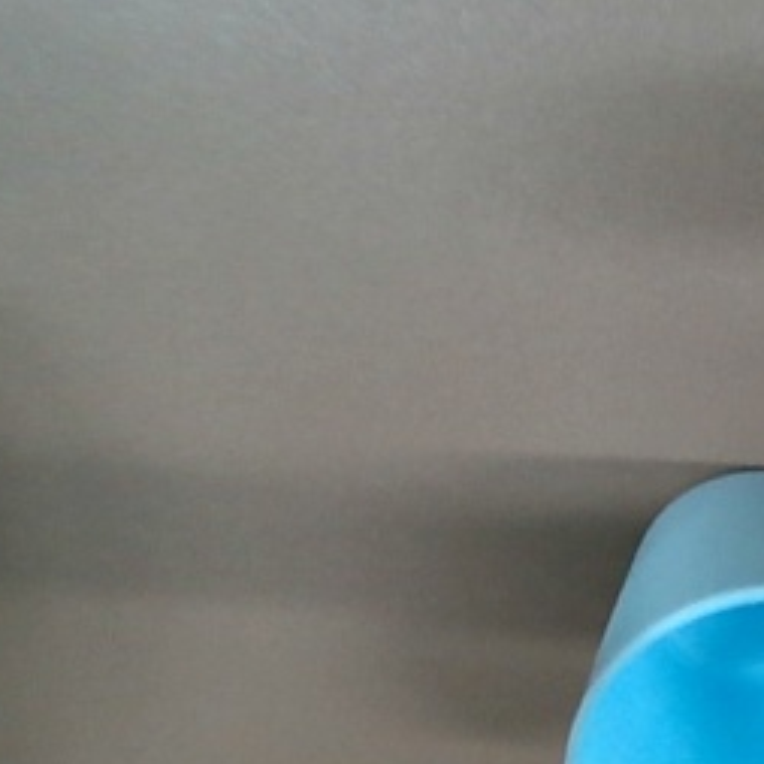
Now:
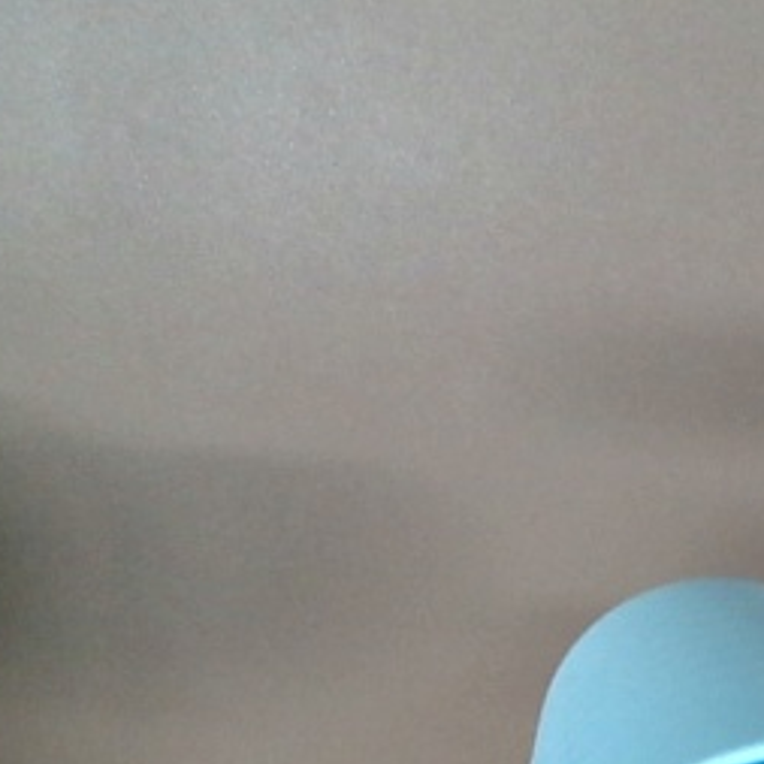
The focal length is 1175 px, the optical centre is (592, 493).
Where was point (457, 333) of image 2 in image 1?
[477, 159]
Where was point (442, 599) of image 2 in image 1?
[478, 503]
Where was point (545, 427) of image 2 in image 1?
[598, 279]
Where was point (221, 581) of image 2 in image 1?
[205, 489]
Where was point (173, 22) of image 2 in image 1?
out of view
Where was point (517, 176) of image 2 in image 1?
out of view
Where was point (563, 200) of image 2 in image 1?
out of view
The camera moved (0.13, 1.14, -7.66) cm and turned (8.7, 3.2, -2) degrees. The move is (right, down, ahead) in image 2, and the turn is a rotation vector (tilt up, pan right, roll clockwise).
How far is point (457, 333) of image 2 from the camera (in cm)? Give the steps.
Match in image 1: (477, 159)
Lens distortion: small
With the camera's turn undone = (477, 159) rotated by (-8.7, -3.2, 2) degrees = (423, 339)
Parallax in x = 423 - 457 = -34 px
Pixels from centre = 423 - 592 = -169 px
Depth = (focal length * move right - pixels from centre * move ahead) / parallax = (1175 * 0.13 - (-169) * (-7.66)) / (-34) = (152.75 - 1294.54) / (-34) = -1141.79 / (-34) = 33.6 cm
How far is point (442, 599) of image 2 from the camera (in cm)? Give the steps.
Match in image 1: (478, 503)
Lens distortion: small
With the camera's turn undone = (478, 503) rotated by (-8.7, -3.2, 2) degrees = (406, 679)
Parallax in y = 679 - 599 = 80 px
Pixels from centre = 679 - 493 = 186 px
Depth = (focal length * move down - pixels from centre * move ahead) / parallax = (1175 * 1.14 - 186 * (-7.66)) / 80 = (1339.5 - (-1424.76)) / 80 = 2764.26 / 80 = 34.6 cm
